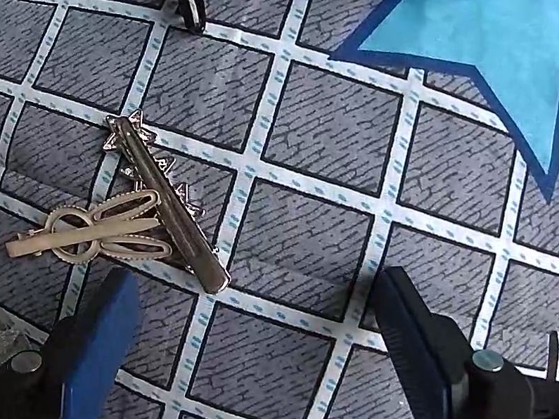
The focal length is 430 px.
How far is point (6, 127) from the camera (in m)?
0.14
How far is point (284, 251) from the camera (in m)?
0.12
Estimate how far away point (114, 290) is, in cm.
10.1
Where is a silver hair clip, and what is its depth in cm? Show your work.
Pixel: (131, 138)
Edges: (113, 116), (222, 289)
Span in the image = √((222 − 113)² + (289 − 116)²) = 204 px
Actual span ≈ 6.2 cm
Distance = focal length × actual span / span in the image = 430 × 6.2 / 204 = 13.1 cm
